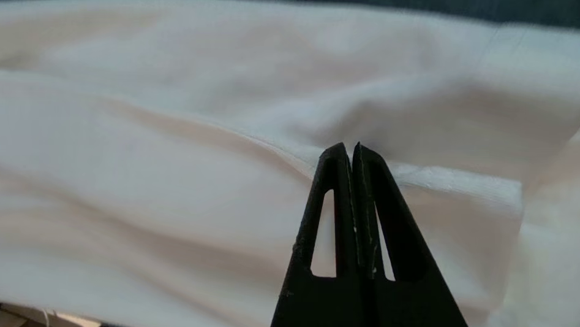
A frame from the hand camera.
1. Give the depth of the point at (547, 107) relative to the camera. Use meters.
about 0.093 m
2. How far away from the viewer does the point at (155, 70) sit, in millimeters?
about 141 mm
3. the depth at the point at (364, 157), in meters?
about 0.114 m
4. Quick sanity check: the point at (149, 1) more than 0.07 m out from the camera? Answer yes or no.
yes
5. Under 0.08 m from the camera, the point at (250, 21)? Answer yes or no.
no
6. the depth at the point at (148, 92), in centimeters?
about 14.5 cm
